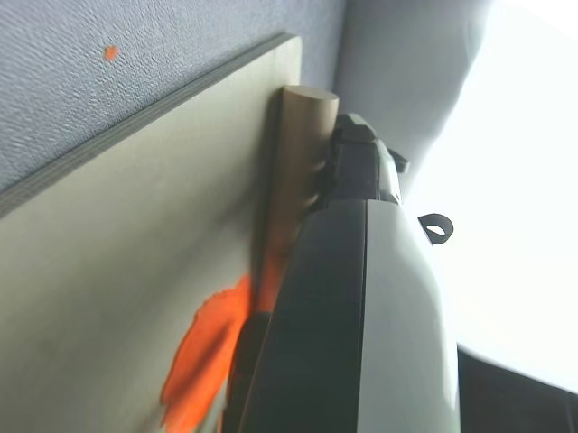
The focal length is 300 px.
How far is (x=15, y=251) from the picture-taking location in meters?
0.055

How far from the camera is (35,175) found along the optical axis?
59 millimetres

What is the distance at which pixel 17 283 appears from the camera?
0.057 metres

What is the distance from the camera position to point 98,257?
74 millimetres

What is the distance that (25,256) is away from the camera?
2.26 inches

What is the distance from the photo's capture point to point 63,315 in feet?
0.228

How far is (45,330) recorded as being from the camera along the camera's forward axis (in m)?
0.066

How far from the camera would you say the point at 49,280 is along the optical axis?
2.49 inches

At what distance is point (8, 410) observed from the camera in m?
0.063
